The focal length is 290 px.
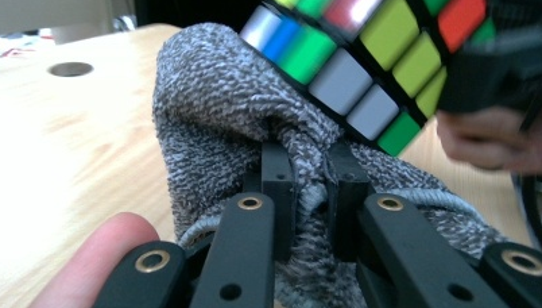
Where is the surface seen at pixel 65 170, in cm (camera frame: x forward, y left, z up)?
(22.5, 16.0, -1.3)

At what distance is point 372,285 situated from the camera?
68mm

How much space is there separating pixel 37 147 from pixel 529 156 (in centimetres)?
35.1

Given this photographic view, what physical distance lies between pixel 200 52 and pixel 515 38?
103 millimetres

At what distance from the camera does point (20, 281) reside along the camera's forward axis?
15.6 cm

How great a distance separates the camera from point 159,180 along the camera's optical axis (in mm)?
232

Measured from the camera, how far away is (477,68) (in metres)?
0.093

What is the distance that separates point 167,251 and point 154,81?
0.350 meters

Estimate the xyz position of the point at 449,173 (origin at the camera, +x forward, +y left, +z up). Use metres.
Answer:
(0.297, -0.183, -0.020)

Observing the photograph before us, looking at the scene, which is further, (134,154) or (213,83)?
(134,154)

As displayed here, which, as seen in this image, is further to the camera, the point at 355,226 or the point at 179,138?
the point at 179,138

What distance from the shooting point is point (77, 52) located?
1.350ft

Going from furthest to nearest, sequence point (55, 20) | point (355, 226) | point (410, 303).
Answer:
point (55, 20) → point (355, 226) → point (410, 303)

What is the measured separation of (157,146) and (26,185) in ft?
0.318

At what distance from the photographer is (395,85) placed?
10.8 cm

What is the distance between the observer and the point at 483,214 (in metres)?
0.255

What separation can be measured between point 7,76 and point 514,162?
47.9 centimetres

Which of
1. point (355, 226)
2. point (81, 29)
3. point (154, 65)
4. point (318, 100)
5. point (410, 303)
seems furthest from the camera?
point (81, 29)

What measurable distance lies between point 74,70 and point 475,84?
41.9 cm

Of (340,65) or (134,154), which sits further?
(134,154)

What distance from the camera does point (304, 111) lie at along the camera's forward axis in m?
0.094

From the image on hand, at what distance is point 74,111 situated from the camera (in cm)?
29.1

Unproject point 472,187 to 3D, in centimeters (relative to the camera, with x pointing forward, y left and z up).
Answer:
(28.3, -19.7, -3.2)
